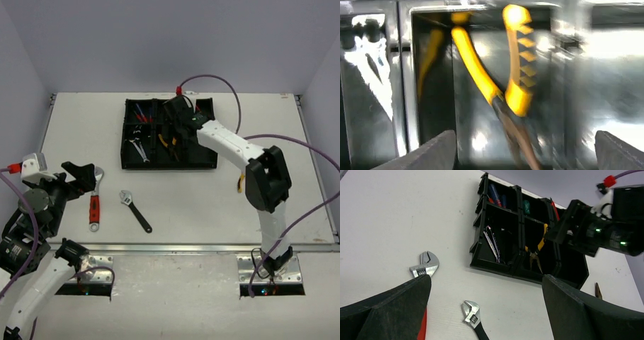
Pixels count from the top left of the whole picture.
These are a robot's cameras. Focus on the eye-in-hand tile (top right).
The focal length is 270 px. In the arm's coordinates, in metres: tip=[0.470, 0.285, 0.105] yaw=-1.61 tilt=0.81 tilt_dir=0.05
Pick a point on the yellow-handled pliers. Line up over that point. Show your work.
Yellow-handled pliers: pixel (511, 81)
Going straight down, the gripper lands at: (536, 116)
Gap right in the picture ≈ -0.015 m
Gap up in the picture ≈ 0.032 m
Picture right, in the arm's axes = (cos(yaw), sin(yaw)) = (cos(-1.61), sin(-1.61)) = (-0.039, -0.999)
Picture up, in the arm's axes = (-sin(yaw), cos(yaw)) = (0.999, -0.039)
Move = gap right * picture right + gap up * picture up = -0.015 * (-0.039, -0.999) + 0.032 * (0.999, -0.039) = (0.033, 0.014) m
Goal = tip + move = (0.470, 0.285) + (0.033, 0.014) = (0.503, 0.299) m
Distance to move = sqrt(0.033^2 + 0.014^2) = 0.036 m
Lined up already (within 0.02 m)? 0.036 >= 0.02, so no
